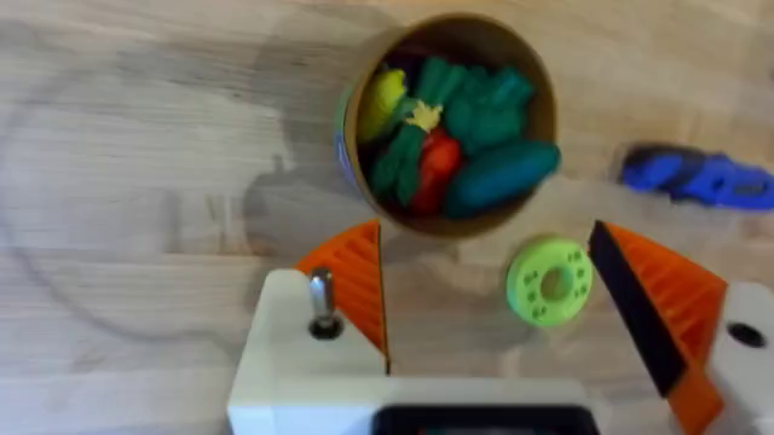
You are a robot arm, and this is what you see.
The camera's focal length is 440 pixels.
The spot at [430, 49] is 6.3 cm above the table.
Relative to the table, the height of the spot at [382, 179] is 8.1 cm.
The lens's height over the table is 33.7 cm.
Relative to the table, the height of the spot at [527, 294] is 1.9 cm.
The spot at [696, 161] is 3.2 cm above the table.
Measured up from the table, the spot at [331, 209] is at 0.0 cm.
